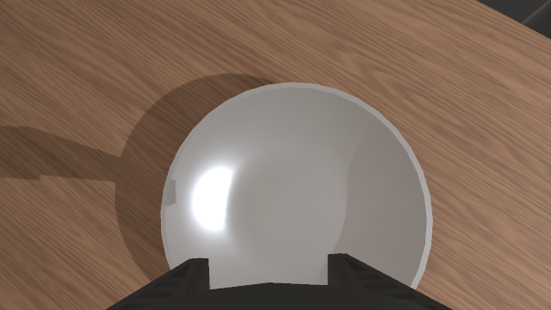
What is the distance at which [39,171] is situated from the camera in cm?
25.8

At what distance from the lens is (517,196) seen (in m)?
0.21

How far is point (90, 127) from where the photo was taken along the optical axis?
10.04 inches

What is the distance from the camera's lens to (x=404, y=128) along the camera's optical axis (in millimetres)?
220

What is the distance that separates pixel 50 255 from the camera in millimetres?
251

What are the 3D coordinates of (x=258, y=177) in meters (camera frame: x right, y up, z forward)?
(-0.011, -0.015, 0.228)

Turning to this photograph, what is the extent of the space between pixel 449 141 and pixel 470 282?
0.282 ft

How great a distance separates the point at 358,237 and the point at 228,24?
17.2cm

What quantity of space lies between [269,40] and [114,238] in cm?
18.0

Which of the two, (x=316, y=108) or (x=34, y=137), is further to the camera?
(x=34, y=137)

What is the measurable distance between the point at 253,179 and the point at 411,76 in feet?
0.41

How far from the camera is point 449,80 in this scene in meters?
0.22

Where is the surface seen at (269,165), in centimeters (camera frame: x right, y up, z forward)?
(-0.4, -0.7, 22.7)

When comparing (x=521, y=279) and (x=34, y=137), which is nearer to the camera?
(x=521, y=279)

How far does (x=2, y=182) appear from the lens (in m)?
0.26

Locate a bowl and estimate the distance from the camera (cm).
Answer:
[295, 190], 22.3 cm

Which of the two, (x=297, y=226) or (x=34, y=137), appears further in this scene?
(x=34, y=137)

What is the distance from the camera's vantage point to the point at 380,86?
0.22m
